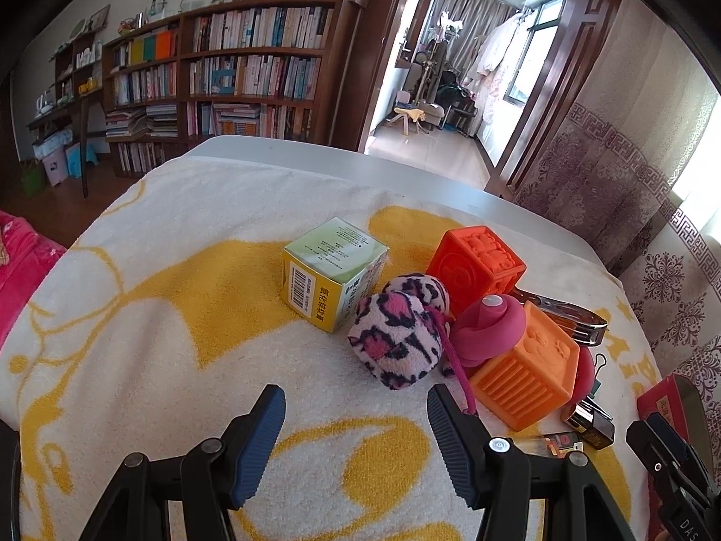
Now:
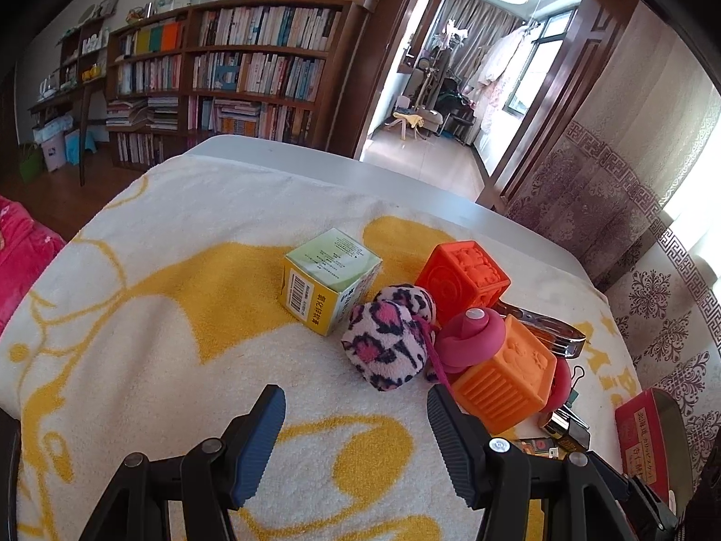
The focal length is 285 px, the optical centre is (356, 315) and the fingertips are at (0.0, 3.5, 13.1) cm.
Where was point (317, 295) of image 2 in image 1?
[320, 288]
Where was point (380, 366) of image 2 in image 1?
[391, 362]
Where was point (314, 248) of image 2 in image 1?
[315, 238]
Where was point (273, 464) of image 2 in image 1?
[278, 473]
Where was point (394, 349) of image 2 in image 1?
[405, 343]
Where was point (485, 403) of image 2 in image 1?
[506, 397]
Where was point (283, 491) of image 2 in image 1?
[289, 502]
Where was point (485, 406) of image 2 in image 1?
[506, 401]
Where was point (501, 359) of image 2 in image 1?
[522, 349]
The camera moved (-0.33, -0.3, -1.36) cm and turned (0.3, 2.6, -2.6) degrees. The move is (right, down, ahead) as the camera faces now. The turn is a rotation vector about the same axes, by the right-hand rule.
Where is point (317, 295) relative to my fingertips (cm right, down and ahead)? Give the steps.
Match in image 1: (320, 288)
Lens distortion: small
Without the rotation = (320, 288) rotated by (-0.3, -2.6, 2.6) degrees = (308, 287)
Disparity in x = 308 - 317 = -9 px, too small to triangulate
Estimated depth ≈ 16.8 cm
Right of the camera = (x - centre x) * depth / focal length = (317 - 356) * 16.8 / 285 = -2.3 cm
Down from the camera = (y - centre y) * depth / focal length = (295 - 315) * 16.8 / 285 = -1.2 cm
Offset = (right, down, depth) - fingertips = (-2.3, -1.2, 16.8) - (0.0, 3.5, 13.1) = (-2.3, -4.7, 3.7) cm
Is that point where the fingertips would close? no
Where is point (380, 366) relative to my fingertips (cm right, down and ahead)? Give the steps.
Match in image 1: (391, 362)
Lens distortion: small
Without the rotation = (391, 362) rotated by (-0.3, -2.6, 2.6) degrees = (376, 365)
Disparity in x = 376 - 380 = -4 px, too small to triangulate
Estimated depth ≈ 15.2 cm
Right of the camera = (x - centre x) * depth / focal length = (380 - 356) * 15.2 / 285 = 1.3 cm
Down from the camera = (y - centre y) * depth / focal length = (366 - 315) * 15.2 / 285 = 2.7 cm
Offset = (right, down, depth) - fingertips = (1.3, 2.7, 15.2) - (0.0, 3.5, 13.1) = (1.3, -0.8, 2.1) cm
Is that point where the fingertips would close? no
